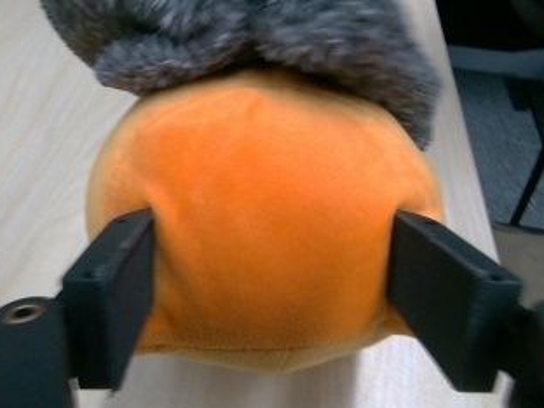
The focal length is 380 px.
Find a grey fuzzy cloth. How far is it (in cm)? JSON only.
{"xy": [154, 44], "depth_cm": 10.6}
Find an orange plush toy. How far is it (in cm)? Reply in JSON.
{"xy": [269, 138], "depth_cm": 8.6}
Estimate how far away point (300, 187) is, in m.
0.085
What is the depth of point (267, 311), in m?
0.088
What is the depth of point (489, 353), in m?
0.068
